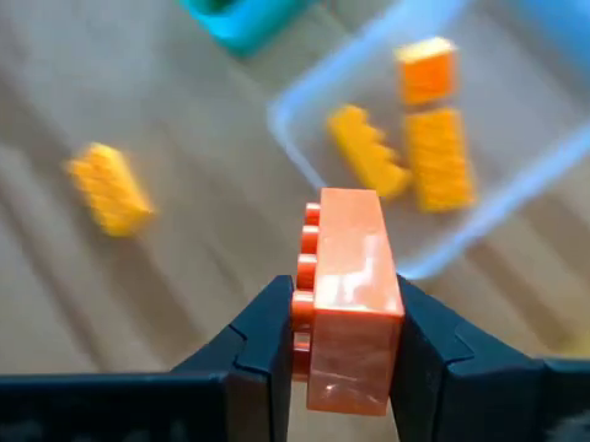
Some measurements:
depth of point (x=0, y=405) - 36 millimeters
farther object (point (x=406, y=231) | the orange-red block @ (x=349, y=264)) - point (x=406, y=231)
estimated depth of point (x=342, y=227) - 109 millimeters
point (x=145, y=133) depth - 315 millimeters
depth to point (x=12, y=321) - 316 millimeters
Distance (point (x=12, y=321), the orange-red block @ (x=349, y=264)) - 334 millimeters
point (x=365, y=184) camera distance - 273 millimeters
